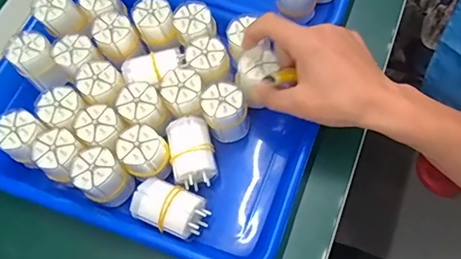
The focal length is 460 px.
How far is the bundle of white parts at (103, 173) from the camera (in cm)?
41.7
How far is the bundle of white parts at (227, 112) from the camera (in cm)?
43.9
